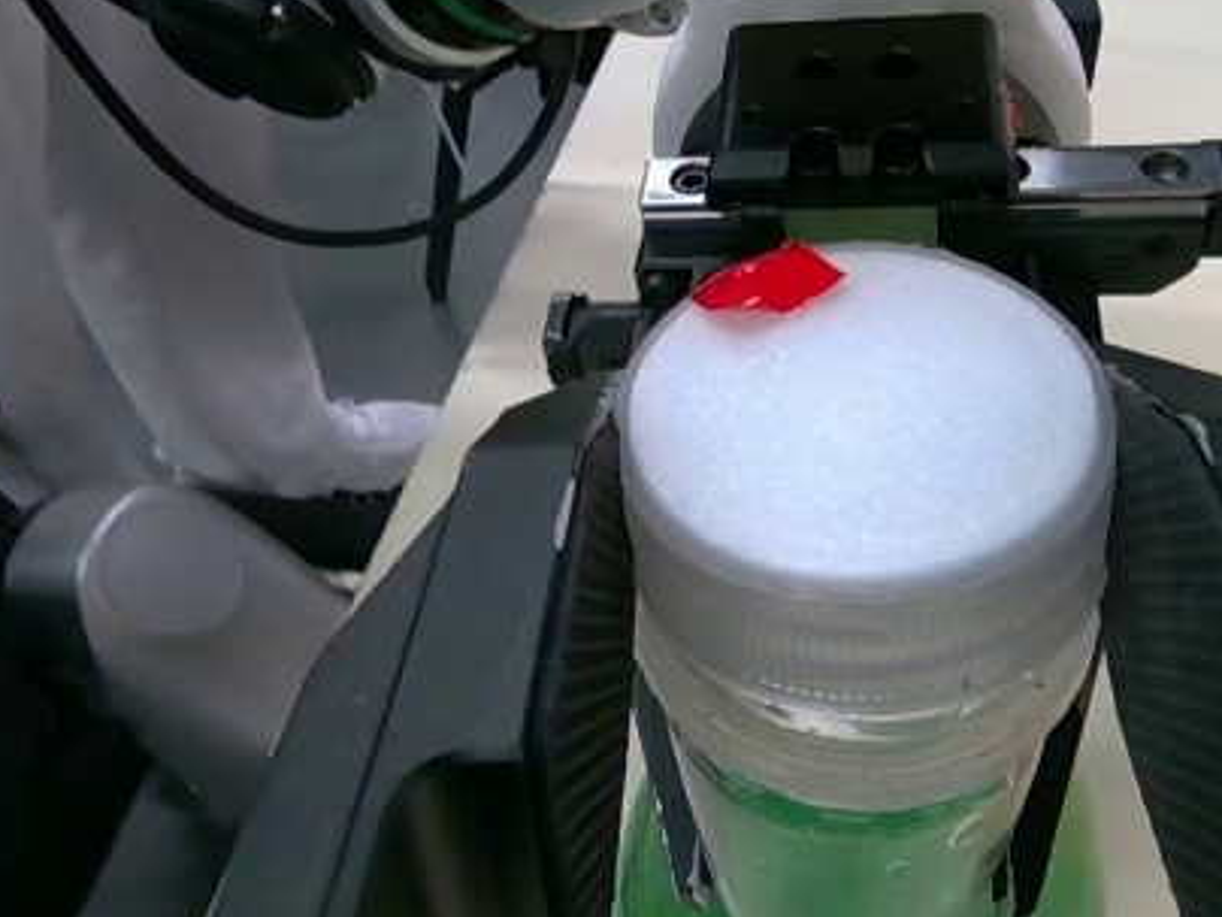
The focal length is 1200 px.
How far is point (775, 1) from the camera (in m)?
0.14
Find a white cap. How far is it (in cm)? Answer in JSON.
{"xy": [866, 470], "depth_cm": 8.2}
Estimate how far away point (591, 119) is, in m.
0.47
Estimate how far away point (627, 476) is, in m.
0.09
